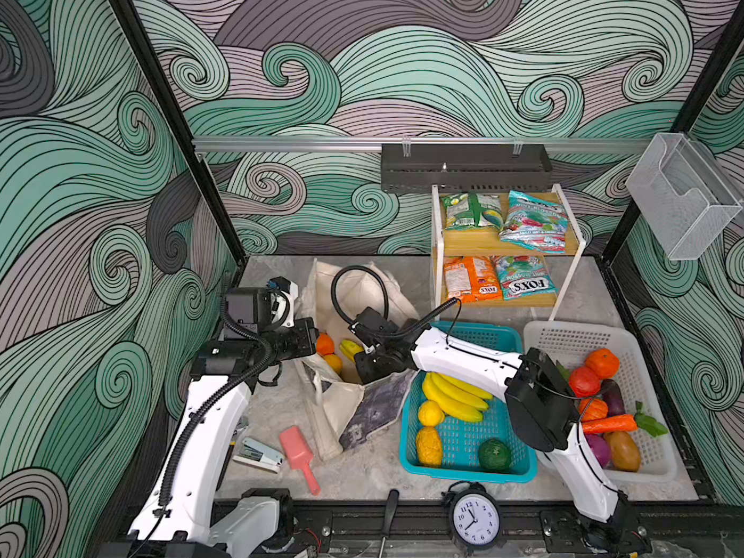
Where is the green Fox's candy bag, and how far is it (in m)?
(519, 276), 0.933 m
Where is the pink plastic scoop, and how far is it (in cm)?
(299, 451), 83.0 cm
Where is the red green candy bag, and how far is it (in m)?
(532, 223), 0.784 m
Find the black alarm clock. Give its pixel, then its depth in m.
(475, 520), 0.742 m
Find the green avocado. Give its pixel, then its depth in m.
(494, 456), 0.791 m
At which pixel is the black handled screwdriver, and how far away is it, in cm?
(394, 494), 78.0 cm
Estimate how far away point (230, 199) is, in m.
1.111
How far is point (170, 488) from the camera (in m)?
0.405
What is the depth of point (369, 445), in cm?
86.1
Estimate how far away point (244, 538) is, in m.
0.538
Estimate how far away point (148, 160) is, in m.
0.845
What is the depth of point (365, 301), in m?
0.910
